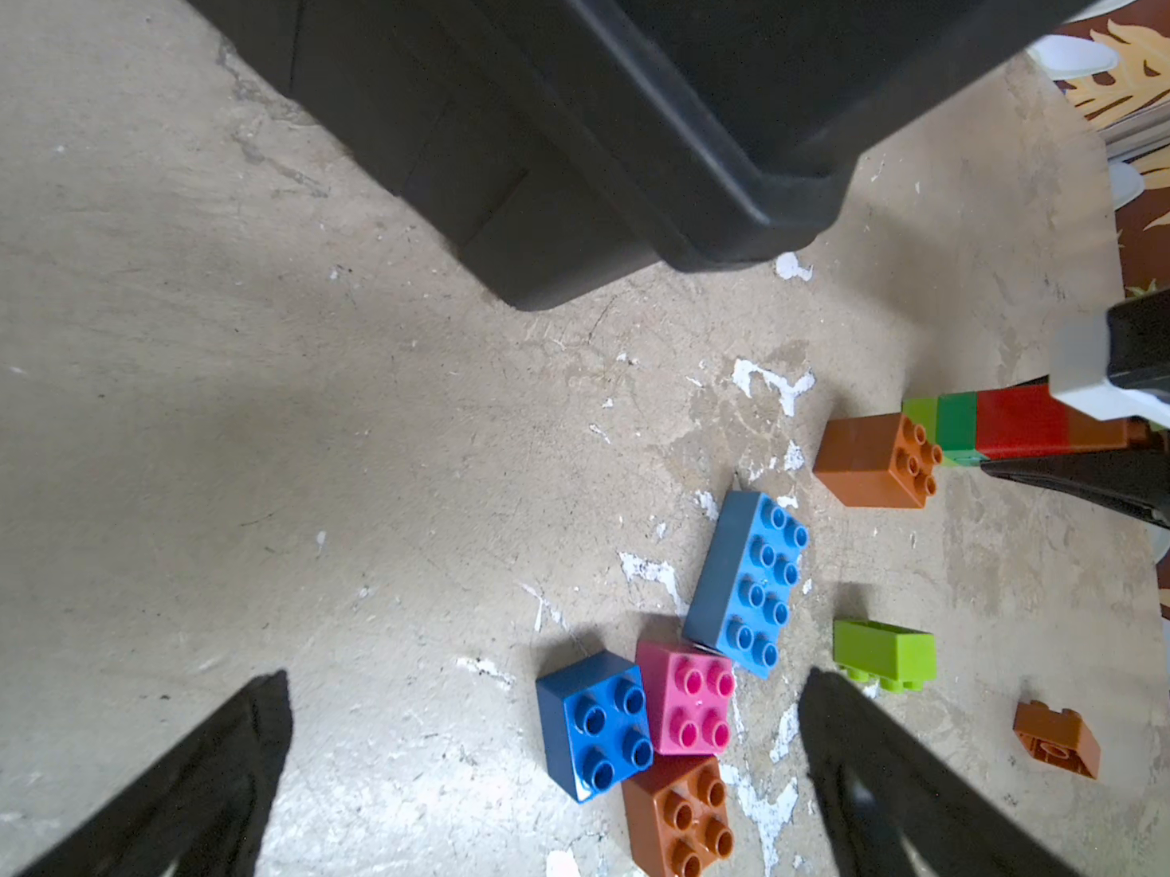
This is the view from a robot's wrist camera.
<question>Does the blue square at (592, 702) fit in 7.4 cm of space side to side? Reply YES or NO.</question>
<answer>YES</answer>
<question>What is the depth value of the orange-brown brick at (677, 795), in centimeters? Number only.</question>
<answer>18.7</answer>
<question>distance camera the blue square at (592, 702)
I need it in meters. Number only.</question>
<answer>0.175</answer>
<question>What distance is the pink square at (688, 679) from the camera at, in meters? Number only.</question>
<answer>0.195</answer>
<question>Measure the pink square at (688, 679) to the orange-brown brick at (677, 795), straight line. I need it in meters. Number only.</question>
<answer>0.036</answer>
